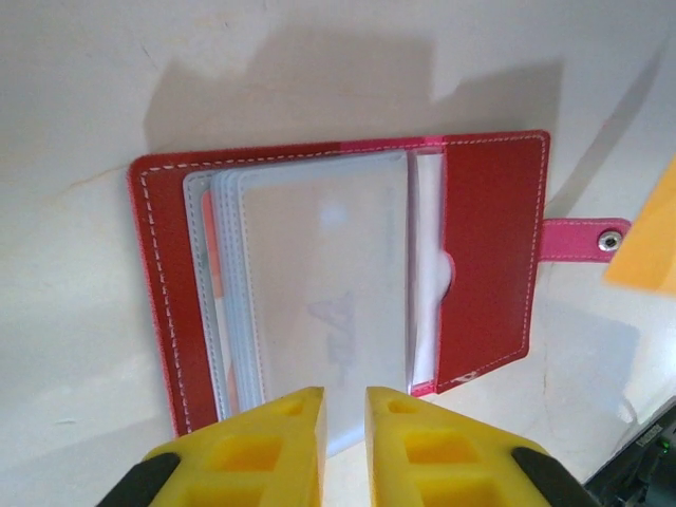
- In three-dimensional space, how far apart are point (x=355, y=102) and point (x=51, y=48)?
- The distance is about 7.6 cm.
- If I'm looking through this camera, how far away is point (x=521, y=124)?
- Looks like 17.1 cm.
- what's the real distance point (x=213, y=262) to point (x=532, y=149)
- Somewhere around 13.4 cm.
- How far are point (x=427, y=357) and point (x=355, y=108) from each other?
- Around 10.0 cm, point to point.
